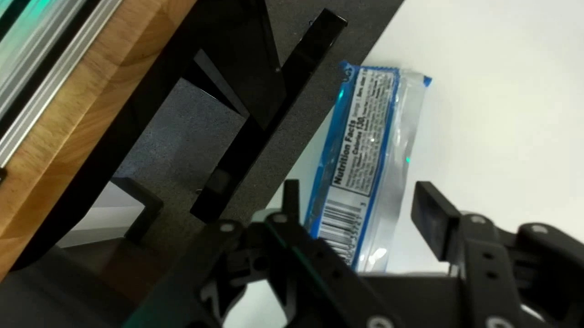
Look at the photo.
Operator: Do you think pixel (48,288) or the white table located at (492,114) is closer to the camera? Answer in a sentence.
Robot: Comparing how far pixel (48,288) and the white table located at (492,114) are from the camera, the nearer is the white table located at (492,114).
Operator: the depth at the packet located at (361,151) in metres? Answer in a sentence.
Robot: The packet located at (361,151) lies at roughly 0.159 m from the camera.
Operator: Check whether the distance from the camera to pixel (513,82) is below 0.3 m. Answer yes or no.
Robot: yes
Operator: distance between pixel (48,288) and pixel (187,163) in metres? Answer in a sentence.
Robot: In the real scene, pixel (48,288) and pixel (187,163) are separated by 0.518 m, point to point.
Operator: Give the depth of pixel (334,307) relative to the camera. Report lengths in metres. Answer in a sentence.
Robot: Seen from the camera, pixel (334,307) lies at a depth of 0.073 m.
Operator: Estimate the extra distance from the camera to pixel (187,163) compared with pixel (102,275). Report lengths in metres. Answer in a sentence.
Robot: The depth gap between pixel (102,275) and the farther pixel (187,163) is 0.408 m.
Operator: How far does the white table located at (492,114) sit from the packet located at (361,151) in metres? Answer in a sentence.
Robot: From the packet located at (361,151) to the white table located at (492,114) it is 0.086 m.
